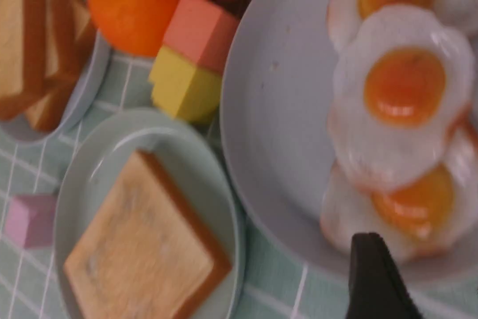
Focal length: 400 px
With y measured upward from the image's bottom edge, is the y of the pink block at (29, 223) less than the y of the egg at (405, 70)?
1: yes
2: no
1
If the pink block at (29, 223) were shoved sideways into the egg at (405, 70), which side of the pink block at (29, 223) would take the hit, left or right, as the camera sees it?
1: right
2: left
1
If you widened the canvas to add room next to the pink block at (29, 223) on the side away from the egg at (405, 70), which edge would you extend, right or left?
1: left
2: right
1
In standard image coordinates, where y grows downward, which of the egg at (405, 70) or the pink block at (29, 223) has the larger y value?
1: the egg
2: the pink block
2
